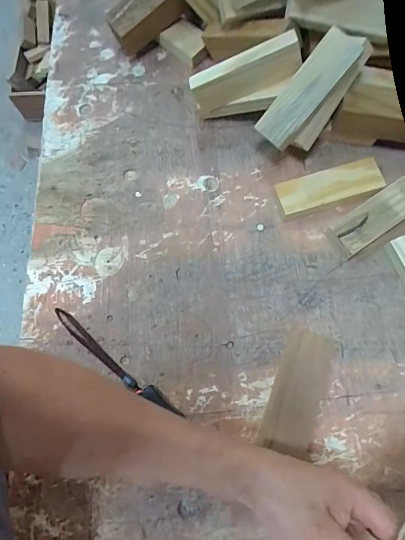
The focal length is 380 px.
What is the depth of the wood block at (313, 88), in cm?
41.2
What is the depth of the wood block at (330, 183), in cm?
45.5
